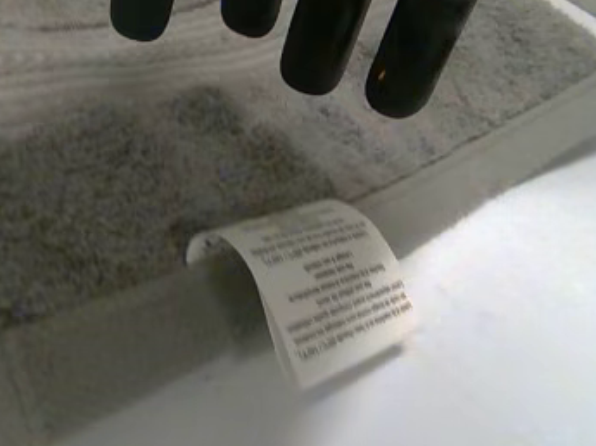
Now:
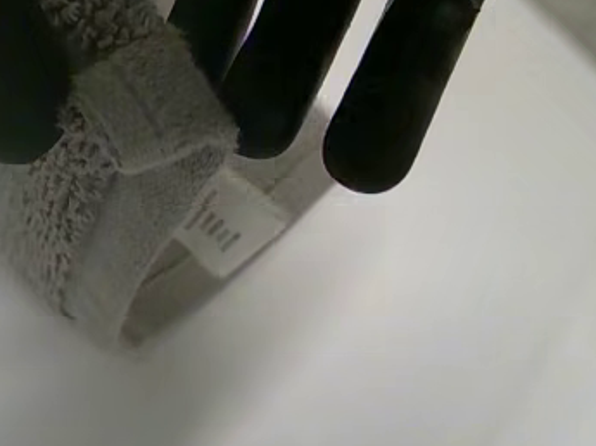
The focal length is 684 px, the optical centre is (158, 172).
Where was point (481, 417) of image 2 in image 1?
out of view
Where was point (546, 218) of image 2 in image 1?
out of view
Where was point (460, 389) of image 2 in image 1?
out of view
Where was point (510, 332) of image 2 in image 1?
out of view
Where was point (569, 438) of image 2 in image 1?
out of view
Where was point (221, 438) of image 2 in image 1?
out of view
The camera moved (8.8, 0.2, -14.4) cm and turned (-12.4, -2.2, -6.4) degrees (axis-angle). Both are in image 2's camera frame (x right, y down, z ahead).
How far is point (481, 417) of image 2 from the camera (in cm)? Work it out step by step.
Same point in image 1: out of view, so can't triangulate
Depth by eye ≈ 33.8 cm
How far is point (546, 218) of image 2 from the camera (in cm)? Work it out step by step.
Same point in image 1: out of view, so can't triangulate
Depth by eye ≈ 45.0 cm
